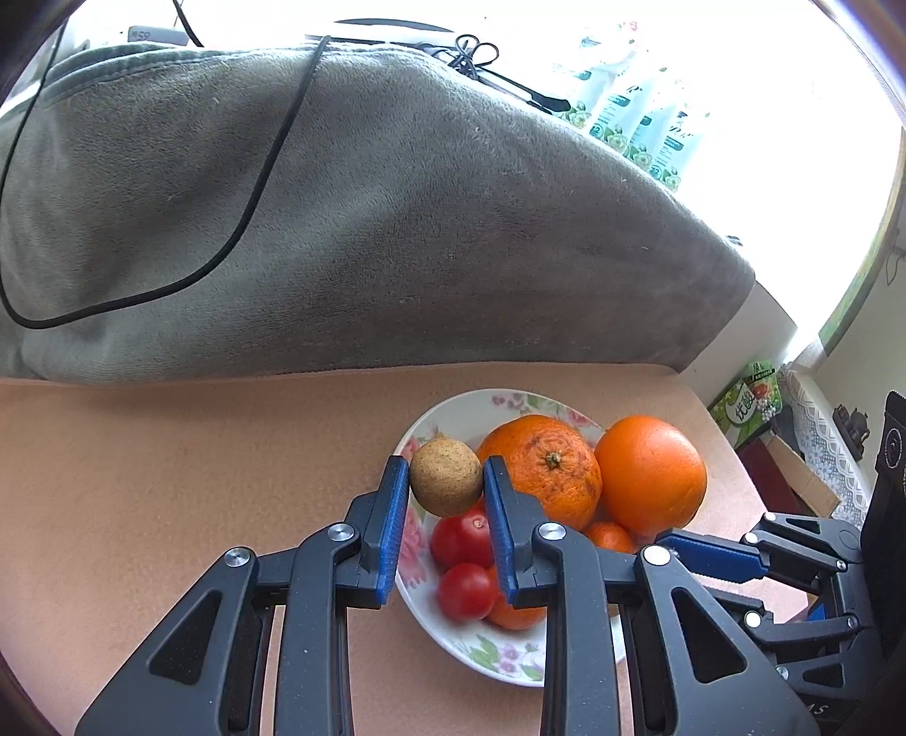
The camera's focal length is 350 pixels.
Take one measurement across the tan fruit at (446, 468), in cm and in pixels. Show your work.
Real size ~ 2.8 cm
Endpoints: (446, 437), (446, 516)
Apparent size = 516 - 437 = 79 px
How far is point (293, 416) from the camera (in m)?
0.188
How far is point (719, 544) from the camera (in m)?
0.100
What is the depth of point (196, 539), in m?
0.123
